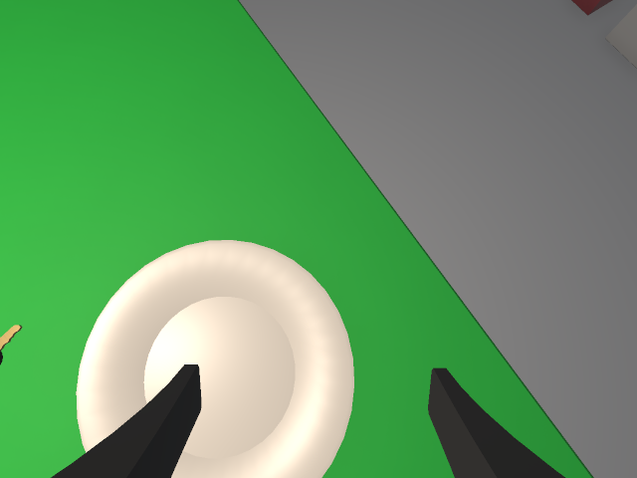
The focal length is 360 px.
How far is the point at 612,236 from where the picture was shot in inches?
40.35

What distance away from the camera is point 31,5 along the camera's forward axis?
361 mm

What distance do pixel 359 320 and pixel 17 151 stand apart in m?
0.337

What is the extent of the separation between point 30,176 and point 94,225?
0.259 feet

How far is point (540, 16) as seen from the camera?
1217mm

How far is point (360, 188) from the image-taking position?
0.984 feet

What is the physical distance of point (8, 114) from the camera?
330mm

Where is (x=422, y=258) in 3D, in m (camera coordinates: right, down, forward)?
(0.083, 0.015, 0.284)

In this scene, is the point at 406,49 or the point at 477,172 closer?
the point at 477,172

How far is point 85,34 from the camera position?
34.9 cm

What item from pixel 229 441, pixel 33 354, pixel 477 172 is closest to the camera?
pixel 229 441

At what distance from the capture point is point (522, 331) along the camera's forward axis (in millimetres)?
971

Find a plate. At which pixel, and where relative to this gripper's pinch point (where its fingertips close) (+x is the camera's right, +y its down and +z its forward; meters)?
(241, 352), offset (-0.057, 0.036, 0.150)

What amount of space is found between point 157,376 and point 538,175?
1169 mm

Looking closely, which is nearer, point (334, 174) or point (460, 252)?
point (334, 174)

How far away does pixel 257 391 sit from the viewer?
0.260 meters

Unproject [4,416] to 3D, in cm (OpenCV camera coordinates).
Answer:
(-23.5, 13.3, 26.6)

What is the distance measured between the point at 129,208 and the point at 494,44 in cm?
132.6
